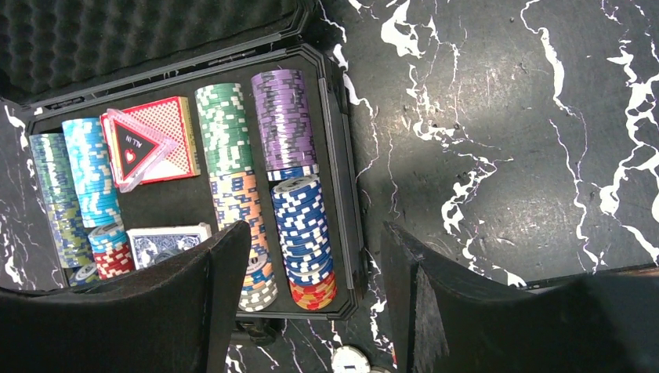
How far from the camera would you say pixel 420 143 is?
0.894ft

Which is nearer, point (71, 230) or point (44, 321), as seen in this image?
point (44, 321)

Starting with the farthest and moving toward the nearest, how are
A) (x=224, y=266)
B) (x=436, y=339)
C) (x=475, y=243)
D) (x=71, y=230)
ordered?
(x=71, y=230), (x=475, y=243), (x=224, y=266), (x=436, y=339)

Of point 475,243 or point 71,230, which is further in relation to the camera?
point 71,230

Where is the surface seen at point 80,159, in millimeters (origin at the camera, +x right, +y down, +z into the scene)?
(-226, -25, 306)

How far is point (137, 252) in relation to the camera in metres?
0.314

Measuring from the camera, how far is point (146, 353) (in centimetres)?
6.6

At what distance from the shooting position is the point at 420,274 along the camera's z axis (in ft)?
0.282

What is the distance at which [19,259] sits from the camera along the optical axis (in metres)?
0.474

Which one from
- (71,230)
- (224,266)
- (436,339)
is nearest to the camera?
(436,339)

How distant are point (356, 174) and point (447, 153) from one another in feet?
0.252

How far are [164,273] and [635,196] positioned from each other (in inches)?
11.50

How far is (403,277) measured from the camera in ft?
0.341

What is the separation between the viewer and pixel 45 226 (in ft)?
1.457

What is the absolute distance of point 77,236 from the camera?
0.337 meters

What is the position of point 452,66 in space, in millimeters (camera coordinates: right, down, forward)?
(93, -91, 256)

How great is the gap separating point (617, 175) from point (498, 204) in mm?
77

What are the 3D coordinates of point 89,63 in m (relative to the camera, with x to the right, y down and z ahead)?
(-0.216, -0.110, 0.304)

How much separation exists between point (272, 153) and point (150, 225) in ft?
0.504

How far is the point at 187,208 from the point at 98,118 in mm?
122

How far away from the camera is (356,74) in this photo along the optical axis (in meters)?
0.280

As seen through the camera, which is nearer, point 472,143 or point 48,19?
point 472,143

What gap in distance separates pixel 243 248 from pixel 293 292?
142mm
